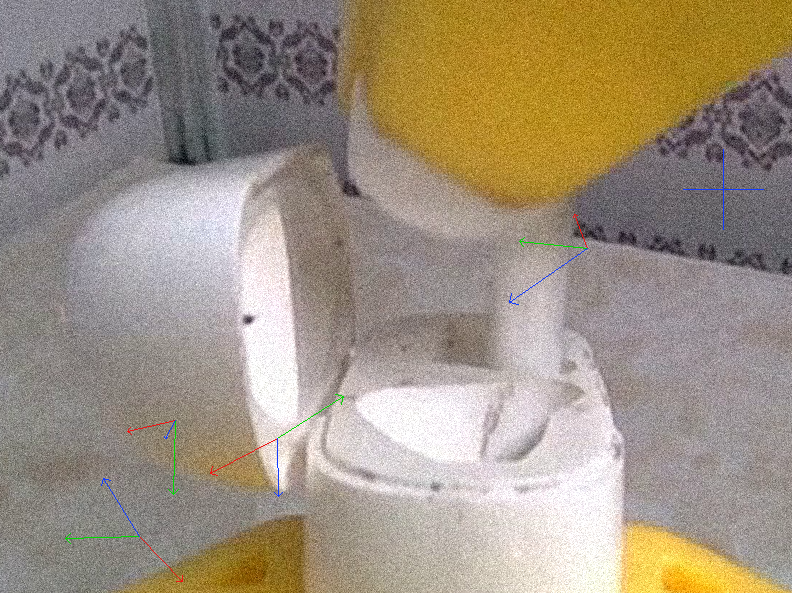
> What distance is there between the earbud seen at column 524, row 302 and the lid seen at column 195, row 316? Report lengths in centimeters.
2.3 cm
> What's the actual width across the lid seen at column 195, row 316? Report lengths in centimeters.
1.9 cm
